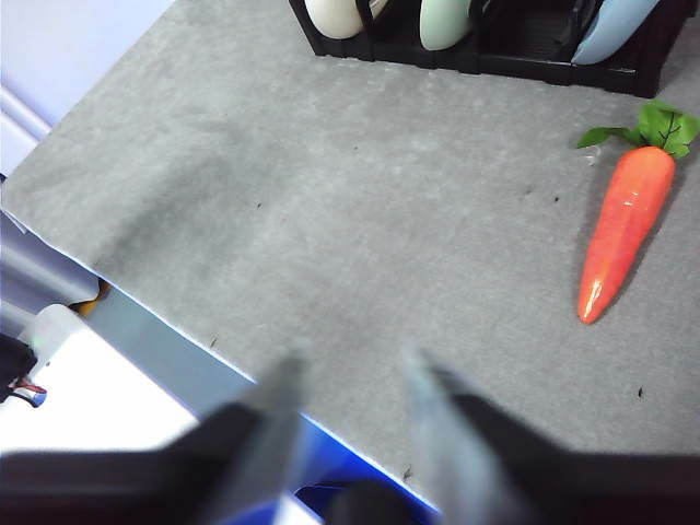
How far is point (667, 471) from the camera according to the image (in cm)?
5.7

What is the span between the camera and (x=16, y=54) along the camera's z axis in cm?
120.7

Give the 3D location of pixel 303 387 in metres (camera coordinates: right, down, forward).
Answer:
(-0.012, 0.028, 0.109)

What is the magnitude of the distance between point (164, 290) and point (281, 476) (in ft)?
1.526

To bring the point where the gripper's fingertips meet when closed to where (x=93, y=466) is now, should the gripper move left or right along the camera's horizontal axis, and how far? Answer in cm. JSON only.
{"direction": "left", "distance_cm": 3.0}

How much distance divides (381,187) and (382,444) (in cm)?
24.1

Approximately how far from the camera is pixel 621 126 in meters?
0.426

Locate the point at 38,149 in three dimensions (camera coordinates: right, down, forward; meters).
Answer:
(-0.505, -0.177, 0.782)

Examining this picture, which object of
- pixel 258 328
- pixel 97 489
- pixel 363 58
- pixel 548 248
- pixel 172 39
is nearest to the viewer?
pixel 97 489

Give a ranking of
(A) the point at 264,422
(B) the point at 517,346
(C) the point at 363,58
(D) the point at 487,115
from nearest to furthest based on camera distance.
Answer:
(A) the point at 264,422 → (B) the point at 517,346 → (D) the point at 487,115 → (C) the point at 363,58

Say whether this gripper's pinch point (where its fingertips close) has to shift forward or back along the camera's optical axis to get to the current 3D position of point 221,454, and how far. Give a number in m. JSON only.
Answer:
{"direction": "back", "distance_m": 0.068}

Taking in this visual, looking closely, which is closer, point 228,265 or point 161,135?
point 228,265

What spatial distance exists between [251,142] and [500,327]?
380mm

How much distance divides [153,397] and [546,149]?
1.380ft

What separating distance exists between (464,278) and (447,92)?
0.735ft

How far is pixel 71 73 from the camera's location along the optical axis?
127.9 centimetres

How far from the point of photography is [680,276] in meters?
0.347

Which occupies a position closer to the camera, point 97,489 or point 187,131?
point 97,489

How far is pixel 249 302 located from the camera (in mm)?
472

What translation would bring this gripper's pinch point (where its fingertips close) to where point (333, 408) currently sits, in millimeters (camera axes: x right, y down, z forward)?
(-20, 90, 255)

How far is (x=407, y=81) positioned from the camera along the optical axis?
21.77 inches

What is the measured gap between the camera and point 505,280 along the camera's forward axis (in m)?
0.391

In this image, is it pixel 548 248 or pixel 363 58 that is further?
pixel 363 58

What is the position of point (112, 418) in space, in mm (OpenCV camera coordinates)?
(-229, 147, 461)

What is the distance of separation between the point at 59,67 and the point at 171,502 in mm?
1509

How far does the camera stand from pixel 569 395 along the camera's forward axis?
0.333m

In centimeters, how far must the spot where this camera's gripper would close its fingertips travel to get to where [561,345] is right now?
26.4
